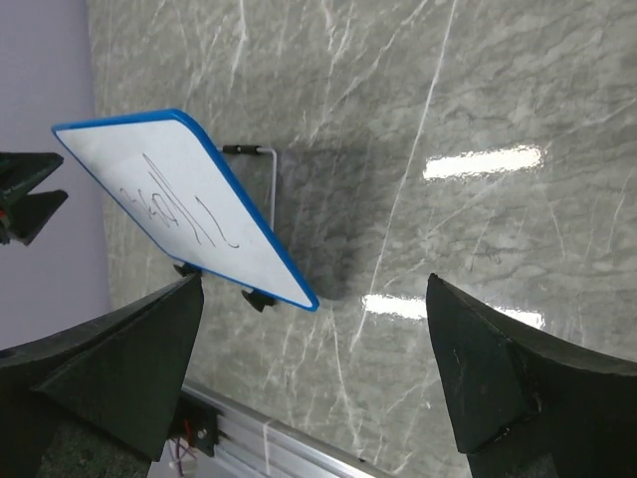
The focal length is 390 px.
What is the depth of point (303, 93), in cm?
38.3
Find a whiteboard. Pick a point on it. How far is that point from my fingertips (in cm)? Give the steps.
Where the fingertips would meet: pixel (312, 285), depth ≈ 14.9 cm
Whiteboard: pixel (155, 159), depth ≈ 30.8 cm
Ahead = object depth - fingertip depth = 30.8 - 14.9 = 15.9 cm
Right of the fingertips ≈ -13.0 cm
Down from the fingertips ≈ -8.0 cm
Straight-line distance = √(ahead² + right² + down²) = √(15.9² + (-13.0)² + (-8.0)²) = 22.0 cm
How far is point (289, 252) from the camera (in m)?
0.412
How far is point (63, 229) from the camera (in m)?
0.727
